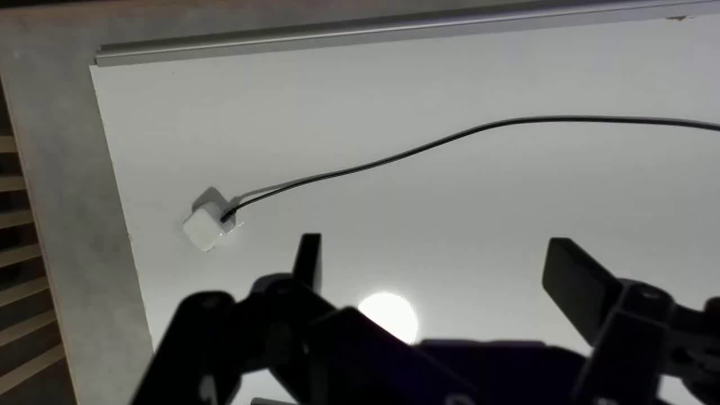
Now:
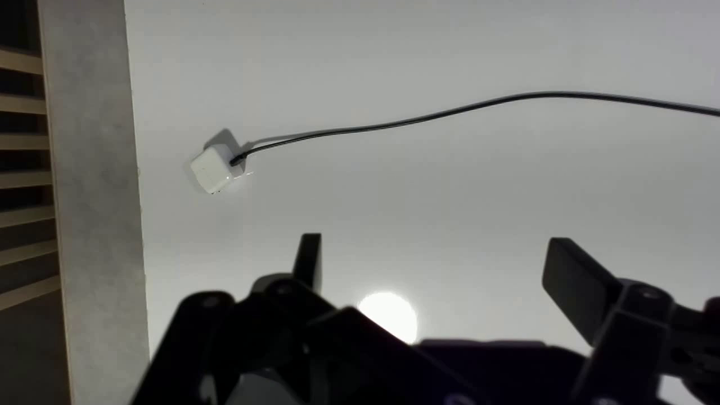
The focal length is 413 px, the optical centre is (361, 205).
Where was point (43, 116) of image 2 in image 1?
[20, 190]
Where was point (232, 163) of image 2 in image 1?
[222, 220]
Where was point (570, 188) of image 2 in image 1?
[557, 203]
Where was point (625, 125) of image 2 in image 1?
[601, 138]
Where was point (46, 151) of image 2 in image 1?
[29, 224]
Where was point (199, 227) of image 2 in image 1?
[200, 284]
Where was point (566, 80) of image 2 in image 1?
[539, 102]
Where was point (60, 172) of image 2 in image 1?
[48, 247]
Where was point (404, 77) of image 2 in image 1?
[383, 117]
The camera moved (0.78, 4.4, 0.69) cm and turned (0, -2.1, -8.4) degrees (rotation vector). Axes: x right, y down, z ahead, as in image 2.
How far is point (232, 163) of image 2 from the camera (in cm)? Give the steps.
In image 1: (222, 220)
Lens distortion: small
Corrected for the turn = (222, 220) rotated by (0, 2.1, 8.4) degrees = (238, 201)
Shift in y = 201 - 163 = 38 px
Pixels from centre = 201 - 205 = -4 px
Depth = (focal length * move down - pixels from centre * move ahead) / shift = (413 * 4.4 - (-4) * 0.69) / 38 = (1817.2 - (-2.76)) / 38 = 1819.96 / 38 = 47.9 cm
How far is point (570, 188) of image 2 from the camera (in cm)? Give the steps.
In image 1: (557, 203)
Lens distortion: small
Corrected for the turn = (557, 203) rotated by (0, 2.1, 8.4) degrees = (574, 233)
Shift in y = 233 - 188 = 45 px
Pixels from centre = 233 - 205 = 28 px
Depth = (focal length * move down - pixels from centre * move ahead) / shift = (413 * 4.4 - 28 * 0.69) / 45 = (1817.2 - 19.32) / 45 = 1797.88 / 45 = 40.0 cm
